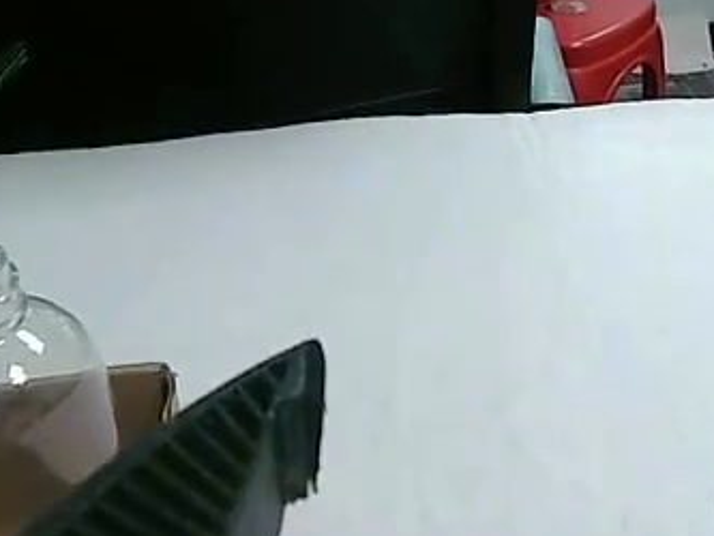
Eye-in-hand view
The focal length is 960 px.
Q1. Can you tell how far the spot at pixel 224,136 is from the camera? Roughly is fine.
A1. Approx. 47 centimetres.

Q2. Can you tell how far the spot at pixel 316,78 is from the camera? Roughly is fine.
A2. Approx. 61 centimetres.

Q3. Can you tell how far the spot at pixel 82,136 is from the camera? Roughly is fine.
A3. Approx. 63 centimetres.

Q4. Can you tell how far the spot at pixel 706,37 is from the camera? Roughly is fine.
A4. Approx. 179 centimetres.

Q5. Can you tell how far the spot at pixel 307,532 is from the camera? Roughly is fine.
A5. Approx. 27 centimetres.

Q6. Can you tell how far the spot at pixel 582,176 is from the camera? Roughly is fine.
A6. Approx. 40 centimetres.

